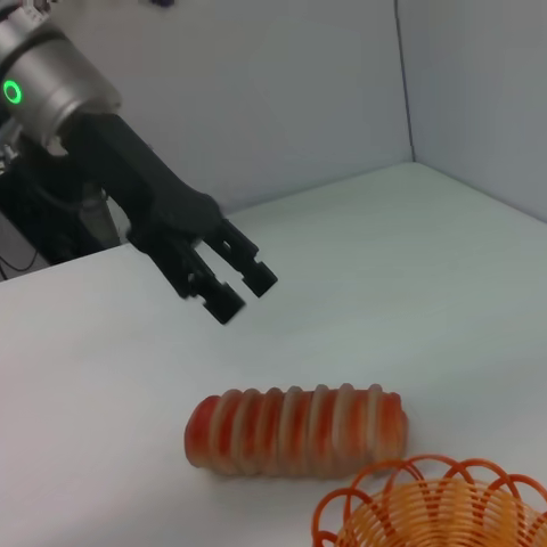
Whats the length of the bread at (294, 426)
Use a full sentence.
Based on the photo, the length of the bread at (294, 426) is estimated at 14.5 centimetres.
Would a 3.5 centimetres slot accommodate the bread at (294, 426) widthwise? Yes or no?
No
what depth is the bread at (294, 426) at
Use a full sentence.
The range from the camera to the bread at (294, 426) is 43.2 centimetres.
